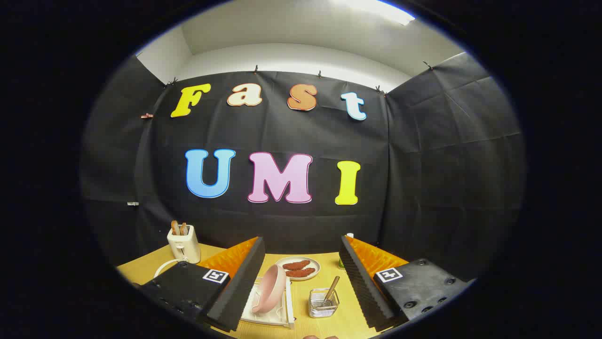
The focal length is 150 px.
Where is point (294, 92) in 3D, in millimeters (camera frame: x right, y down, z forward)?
(-63, -616, 867)

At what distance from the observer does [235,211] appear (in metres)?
0.762

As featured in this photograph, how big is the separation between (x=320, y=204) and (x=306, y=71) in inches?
43.39

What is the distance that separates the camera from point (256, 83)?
82.3cm

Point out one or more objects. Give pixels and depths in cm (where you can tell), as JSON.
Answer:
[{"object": "pink plate", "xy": [270, 292]}, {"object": "desk", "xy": [328, 325]}, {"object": "small wire basket", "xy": [323, 303]}, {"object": "cream toaster", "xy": [184, 245], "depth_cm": 42.1}, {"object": "white dish rack", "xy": [288, 308]}]

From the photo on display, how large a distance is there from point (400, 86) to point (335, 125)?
743mm

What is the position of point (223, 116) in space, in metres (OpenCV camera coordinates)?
(-0.485, -0.413, 0.776)

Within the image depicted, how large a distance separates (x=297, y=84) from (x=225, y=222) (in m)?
1.088

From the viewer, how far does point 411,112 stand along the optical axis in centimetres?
80.6

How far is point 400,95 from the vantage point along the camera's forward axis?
2.841ft

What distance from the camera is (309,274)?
0.523 m

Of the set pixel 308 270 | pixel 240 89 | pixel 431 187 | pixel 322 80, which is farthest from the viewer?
pixel 322 80

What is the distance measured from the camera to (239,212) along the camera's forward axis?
0.766 metres

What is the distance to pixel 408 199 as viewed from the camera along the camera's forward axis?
2.682 ft

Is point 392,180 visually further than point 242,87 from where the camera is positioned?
Yes

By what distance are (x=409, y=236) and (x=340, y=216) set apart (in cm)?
50.7

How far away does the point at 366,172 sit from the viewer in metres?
0.936

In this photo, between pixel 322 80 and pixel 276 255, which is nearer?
pixel 276 255
